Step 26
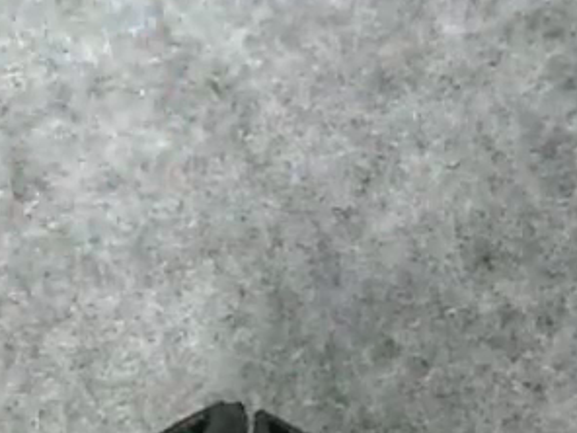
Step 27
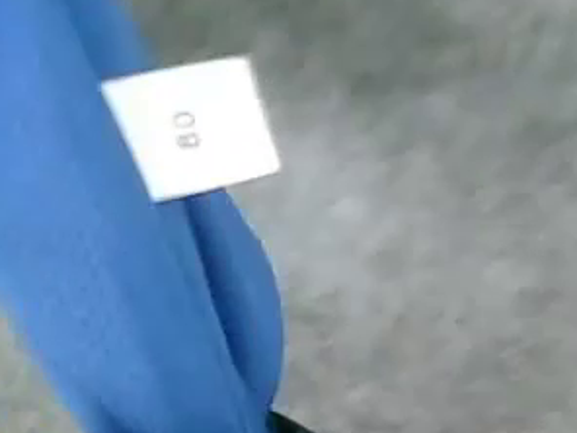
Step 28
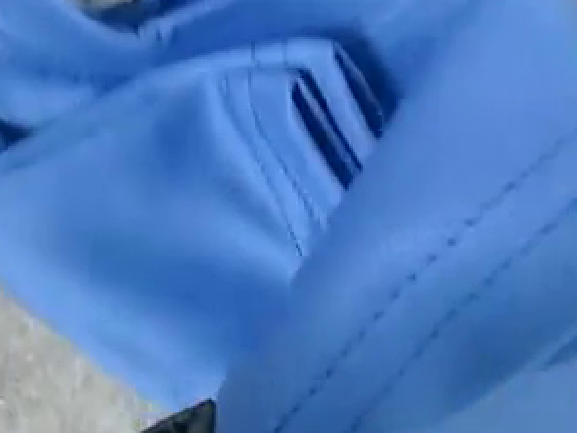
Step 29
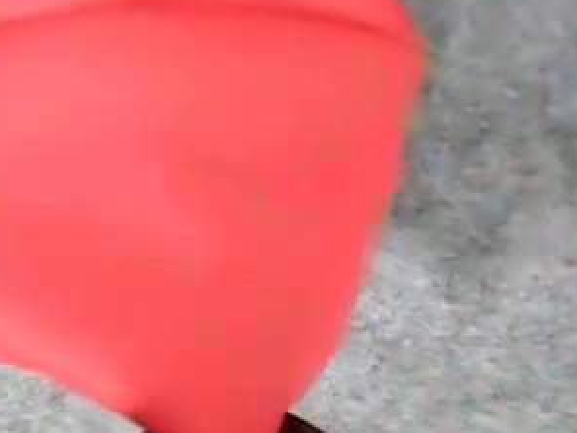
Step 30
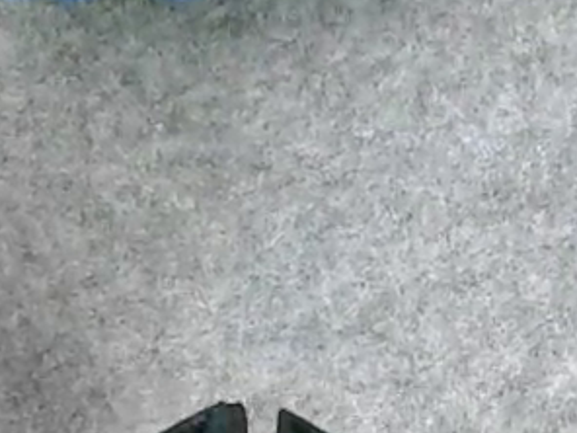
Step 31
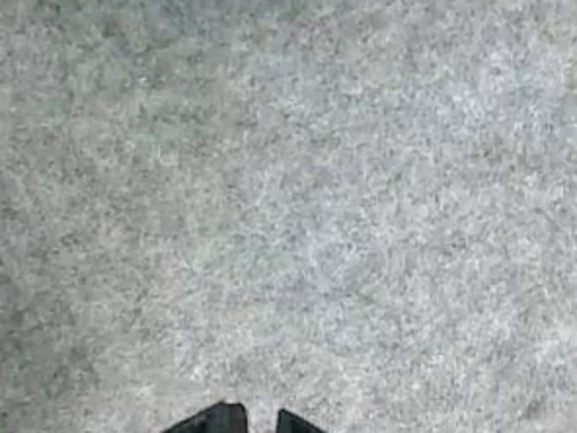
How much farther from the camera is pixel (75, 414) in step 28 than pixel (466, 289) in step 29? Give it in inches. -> 1.8 inches
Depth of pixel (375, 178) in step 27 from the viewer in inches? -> 10.5 inches
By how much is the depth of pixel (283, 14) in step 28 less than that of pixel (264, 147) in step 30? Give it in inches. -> 2.9 inches
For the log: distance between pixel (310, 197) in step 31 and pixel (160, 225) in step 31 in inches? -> 1.7 inches
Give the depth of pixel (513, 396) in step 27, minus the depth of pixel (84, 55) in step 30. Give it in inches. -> 2.0 inches
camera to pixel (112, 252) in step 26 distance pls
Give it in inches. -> 8.0 inches
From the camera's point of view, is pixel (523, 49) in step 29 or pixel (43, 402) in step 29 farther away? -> pixel (43, 402) in step 29
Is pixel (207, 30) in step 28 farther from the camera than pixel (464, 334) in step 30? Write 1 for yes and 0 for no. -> 0
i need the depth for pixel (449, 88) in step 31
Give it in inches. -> 9.7 inches
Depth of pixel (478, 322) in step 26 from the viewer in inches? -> 7.7 inches
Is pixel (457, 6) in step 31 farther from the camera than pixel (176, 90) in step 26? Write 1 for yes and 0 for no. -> 1
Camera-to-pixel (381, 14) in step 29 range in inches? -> 5.7 inches
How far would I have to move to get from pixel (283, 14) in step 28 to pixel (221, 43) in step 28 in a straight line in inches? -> 0.5 inches
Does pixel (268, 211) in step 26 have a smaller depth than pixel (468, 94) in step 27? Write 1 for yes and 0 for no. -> 1
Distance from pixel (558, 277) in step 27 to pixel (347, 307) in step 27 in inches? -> 2.7 inches
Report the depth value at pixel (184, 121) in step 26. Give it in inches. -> 8.1 inches
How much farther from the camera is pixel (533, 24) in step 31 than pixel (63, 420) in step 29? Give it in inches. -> 1.6 inches
